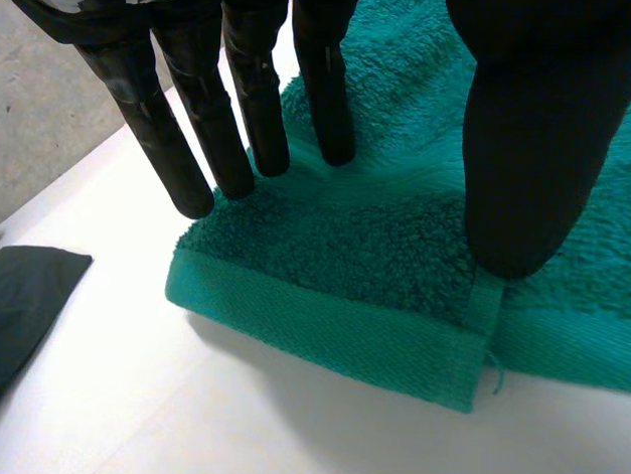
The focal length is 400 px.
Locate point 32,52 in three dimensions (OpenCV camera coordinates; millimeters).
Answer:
(-369, -241, 516)

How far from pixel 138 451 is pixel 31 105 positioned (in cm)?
56.3

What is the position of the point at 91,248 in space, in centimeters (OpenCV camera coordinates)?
(-16.8, 0.8, 29.4)

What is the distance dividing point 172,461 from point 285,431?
0.138 ft

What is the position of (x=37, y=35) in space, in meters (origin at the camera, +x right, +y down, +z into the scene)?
(-0.361, -0.262, 0.513)

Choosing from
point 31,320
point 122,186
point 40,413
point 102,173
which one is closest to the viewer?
point 40,413

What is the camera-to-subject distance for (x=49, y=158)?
22.06 inches

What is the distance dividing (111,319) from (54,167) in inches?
18.33

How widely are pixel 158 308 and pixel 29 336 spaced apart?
90mm

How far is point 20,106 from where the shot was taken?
1.721ft

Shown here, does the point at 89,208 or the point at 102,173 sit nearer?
the point at 89,208

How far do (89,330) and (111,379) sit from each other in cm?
5.1

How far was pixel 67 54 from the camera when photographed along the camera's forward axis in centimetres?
53.7

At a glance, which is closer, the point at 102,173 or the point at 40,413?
the point at 40,413

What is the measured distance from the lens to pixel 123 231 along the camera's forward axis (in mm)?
286

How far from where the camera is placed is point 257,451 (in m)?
0.13

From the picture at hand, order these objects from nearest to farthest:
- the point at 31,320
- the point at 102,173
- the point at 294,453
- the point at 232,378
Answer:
1. the point at 294,453
2. the point at 232,378
3. the point at 31,320
4. the point at 102,173

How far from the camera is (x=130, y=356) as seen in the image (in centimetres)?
18.2

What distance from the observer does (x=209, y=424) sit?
139 millimetres

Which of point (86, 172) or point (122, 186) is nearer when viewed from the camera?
point (122, 186)

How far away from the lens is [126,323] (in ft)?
0.66

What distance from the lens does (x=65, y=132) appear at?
562 mm

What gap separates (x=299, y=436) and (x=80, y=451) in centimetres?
9.5
